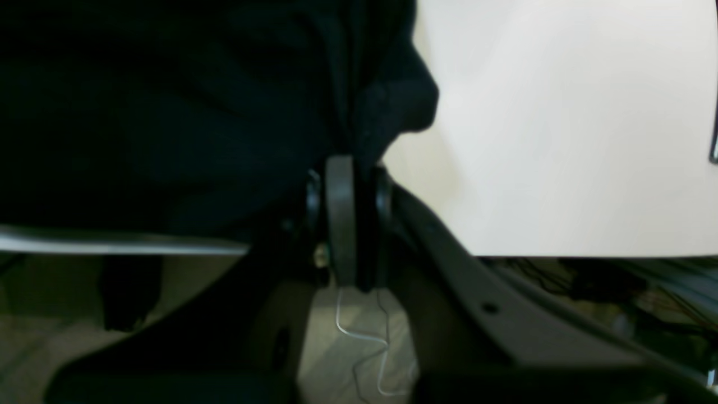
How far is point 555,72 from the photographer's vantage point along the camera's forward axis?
181mm

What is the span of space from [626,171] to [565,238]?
0.066 metres

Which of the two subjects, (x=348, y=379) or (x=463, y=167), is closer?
(x=463, y=167)

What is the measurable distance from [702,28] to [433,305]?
30.0cm

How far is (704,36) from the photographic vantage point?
0.211 meters

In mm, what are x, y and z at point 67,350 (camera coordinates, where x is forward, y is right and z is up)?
(817, -790, -400)

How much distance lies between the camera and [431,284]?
0.224 ft

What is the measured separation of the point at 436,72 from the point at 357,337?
1.101 meters

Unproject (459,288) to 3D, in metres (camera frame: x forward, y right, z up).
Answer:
(0.062, 0.020, -0.017)

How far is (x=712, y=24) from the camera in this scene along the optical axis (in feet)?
0.691

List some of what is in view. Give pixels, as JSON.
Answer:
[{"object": "T-shirt", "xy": [169, 113]}]

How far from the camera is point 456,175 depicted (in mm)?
178

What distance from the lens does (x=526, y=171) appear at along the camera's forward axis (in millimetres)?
192

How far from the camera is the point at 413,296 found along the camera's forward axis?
3.22 inches

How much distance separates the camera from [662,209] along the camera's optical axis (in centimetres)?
24.2

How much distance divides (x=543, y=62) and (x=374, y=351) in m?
1.160

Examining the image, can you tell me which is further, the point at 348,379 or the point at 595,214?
the point at 348,379

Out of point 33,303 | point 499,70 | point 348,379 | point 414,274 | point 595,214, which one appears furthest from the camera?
point 348,379
